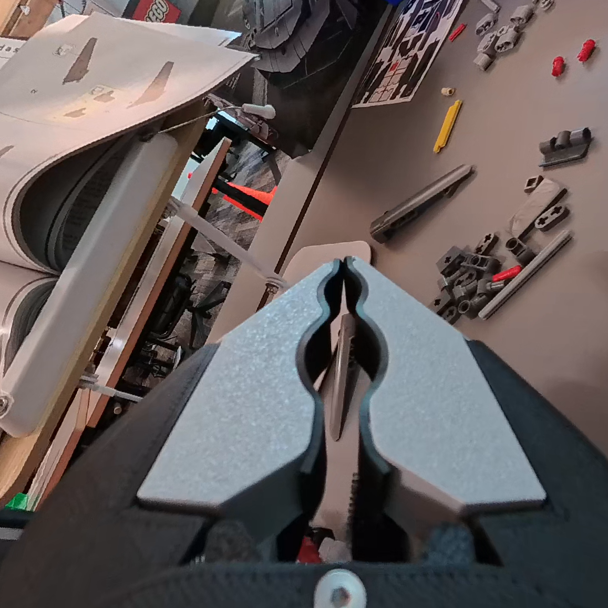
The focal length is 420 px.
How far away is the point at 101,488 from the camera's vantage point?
0.225 feet

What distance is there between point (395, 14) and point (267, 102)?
0.197 m

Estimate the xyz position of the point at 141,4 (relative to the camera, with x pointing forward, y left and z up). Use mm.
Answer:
(498, 180, 337)

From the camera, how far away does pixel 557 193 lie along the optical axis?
0.645 ft

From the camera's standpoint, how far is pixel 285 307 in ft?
0.352

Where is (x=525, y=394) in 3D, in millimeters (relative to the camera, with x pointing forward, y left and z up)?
(78, -43, -17)

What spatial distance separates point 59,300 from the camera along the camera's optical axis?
0.266 metres

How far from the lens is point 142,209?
300 millimetres

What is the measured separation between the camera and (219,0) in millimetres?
518

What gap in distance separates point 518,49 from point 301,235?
0.279 meters

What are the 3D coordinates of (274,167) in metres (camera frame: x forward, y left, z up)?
(4.168, 0.268, 1.329)

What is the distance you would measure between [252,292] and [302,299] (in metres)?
0.455

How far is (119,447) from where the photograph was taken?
0.246 feet

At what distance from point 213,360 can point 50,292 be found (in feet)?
0.760

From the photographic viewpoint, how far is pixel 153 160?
11.84 inches

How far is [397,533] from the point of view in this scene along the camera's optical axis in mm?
197
